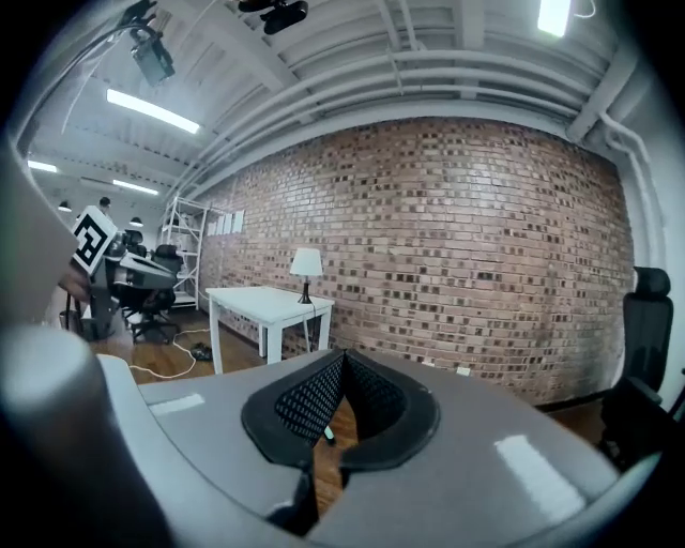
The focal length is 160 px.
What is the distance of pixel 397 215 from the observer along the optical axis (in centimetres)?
108.0

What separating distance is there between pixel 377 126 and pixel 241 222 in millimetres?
1872

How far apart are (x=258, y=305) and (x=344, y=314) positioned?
0.624 m

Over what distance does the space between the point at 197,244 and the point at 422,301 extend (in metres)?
3.577

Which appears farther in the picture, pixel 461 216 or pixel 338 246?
pixel 338 246

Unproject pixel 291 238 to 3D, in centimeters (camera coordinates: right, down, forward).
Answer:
(-51.4, -31.3, 144.5)

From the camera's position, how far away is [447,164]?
3.068 ft

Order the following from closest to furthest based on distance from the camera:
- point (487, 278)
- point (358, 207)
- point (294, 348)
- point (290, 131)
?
point (487, 278) < point (358, 207) < point (294, 348) < point (290, 131)

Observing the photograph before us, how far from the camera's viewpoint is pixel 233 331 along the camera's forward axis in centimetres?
176.4

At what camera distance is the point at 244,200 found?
1.811 meters

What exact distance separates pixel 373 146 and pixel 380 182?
391 millimetres

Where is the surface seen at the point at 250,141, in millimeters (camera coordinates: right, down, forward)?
(-1229, -1673, 1553)

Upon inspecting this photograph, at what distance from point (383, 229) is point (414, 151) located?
69.8 cm

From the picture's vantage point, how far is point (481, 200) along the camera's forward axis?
2.791 feet

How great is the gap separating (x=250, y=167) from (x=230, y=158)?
0.783 metres

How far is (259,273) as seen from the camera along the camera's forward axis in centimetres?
160.4

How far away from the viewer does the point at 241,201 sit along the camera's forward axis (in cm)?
183.9

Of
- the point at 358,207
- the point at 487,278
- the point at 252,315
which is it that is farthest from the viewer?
the point at 358,207

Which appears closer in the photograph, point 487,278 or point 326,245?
point 487,278

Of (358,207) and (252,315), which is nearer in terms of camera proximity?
(252,315)

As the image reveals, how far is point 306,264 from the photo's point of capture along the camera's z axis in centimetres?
98.5

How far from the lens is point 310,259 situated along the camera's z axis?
0.996 meters

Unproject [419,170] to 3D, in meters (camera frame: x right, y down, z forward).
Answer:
(0.540, -0.750, 1.020)
